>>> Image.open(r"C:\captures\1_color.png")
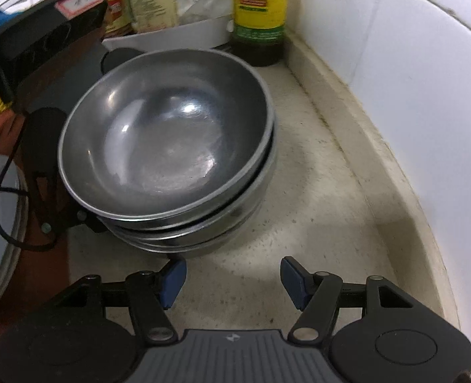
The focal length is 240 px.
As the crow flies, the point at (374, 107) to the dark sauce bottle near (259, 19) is 168 millimeters.
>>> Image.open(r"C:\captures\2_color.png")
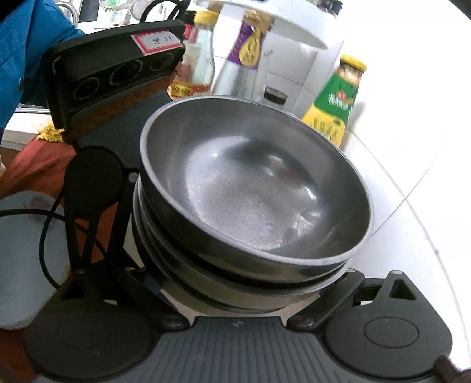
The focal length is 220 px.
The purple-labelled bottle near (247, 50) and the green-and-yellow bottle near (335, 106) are 131 millimeters apart.
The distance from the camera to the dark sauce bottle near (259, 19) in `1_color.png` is 238 millimeters.
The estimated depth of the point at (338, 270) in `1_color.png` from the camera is 160 millimeters.
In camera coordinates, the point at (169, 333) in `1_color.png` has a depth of 53 millimeters.
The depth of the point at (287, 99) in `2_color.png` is 551 millimeters.
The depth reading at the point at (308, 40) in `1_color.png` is 257 millimeters.
